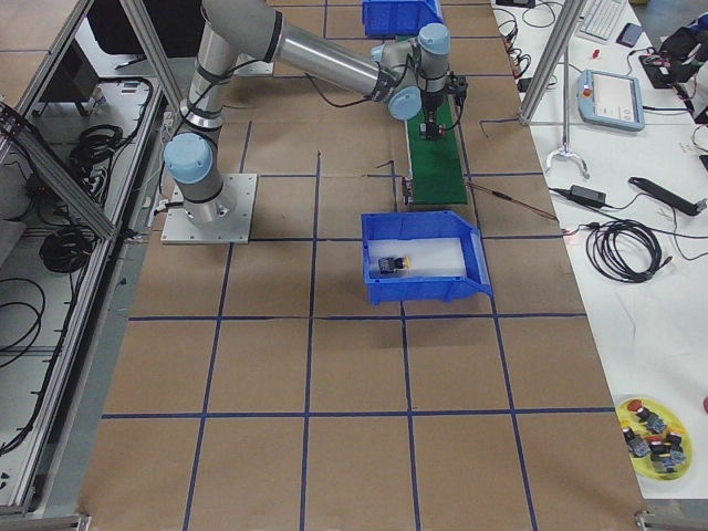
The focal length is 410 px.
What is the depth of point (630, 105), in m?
1.511
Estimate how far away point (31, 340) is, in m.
1.707
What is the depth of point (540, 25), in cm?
180.8
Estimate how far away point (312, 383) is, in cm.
98.0
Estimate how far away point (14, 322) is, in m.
1.763
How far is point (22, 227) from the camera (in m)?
1.951
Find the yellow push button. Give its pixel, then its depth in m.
(386, 264), 1.073 m
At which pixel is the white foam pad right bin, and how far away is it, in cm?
(429, 258), 111.2 cm
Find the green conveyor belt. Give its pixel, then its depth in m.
(436, 165), 1.233 m
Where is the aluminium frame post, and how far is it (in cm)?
(568, 21), 109.7 cm
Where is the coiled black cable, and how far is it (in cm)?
(627, 250), 123.8 cm
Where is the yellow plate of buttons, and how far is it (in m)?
(658, 435), 0.959 m
